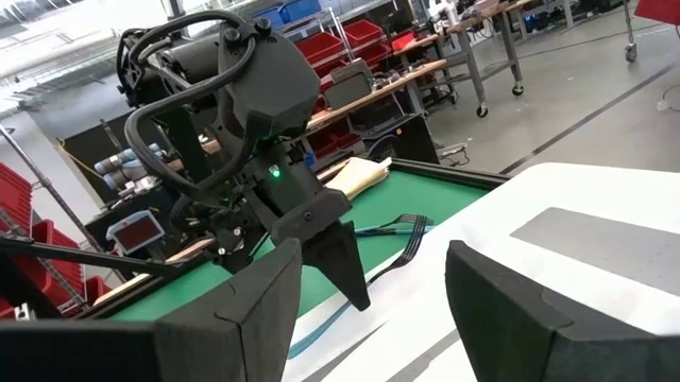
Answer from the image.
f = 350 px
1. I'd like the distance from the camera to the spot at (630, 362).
About 4.5 centimeters.
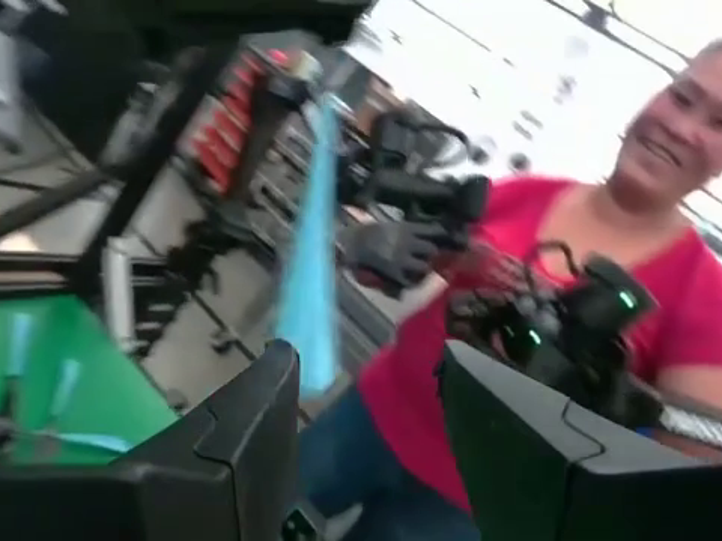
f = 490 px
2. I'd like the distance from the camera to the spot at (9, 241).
About 60.8 centimeters.
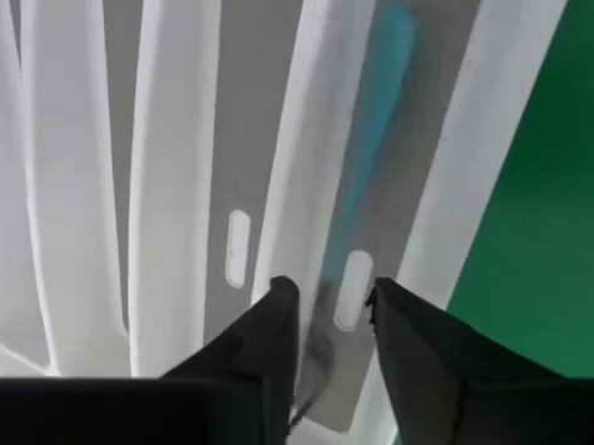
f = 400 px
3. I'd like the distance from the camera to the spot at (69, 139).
About 19.7 centimeters.
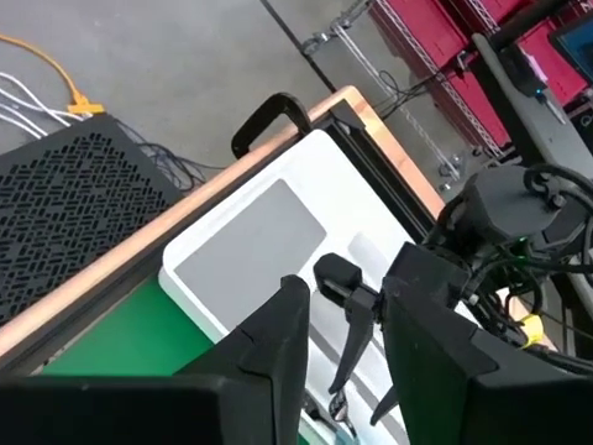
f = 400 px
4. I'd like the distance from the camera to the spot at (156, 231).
About 37.1 centimeters.
